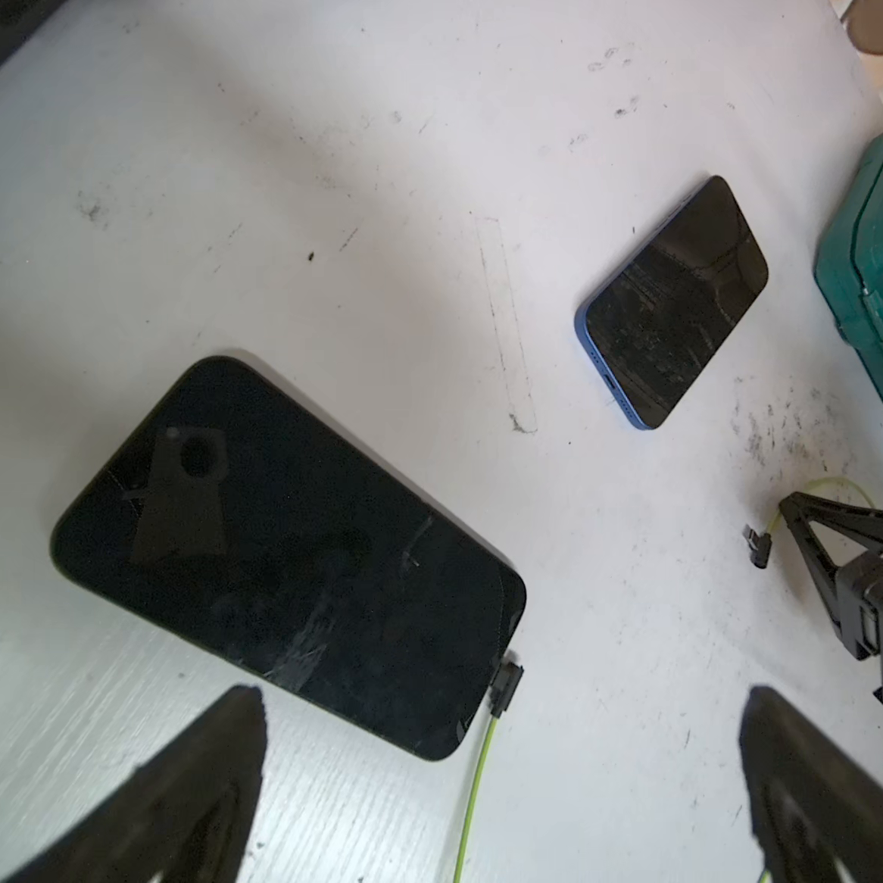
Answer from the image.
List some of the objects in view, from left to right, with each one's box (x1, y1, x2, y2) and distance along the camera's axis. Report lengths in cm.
1. black smartphone: [51, 357, 526, 760]; 15.8 cm
2. black smartphone: [576, 176, 769, 429]; 26.0 cm

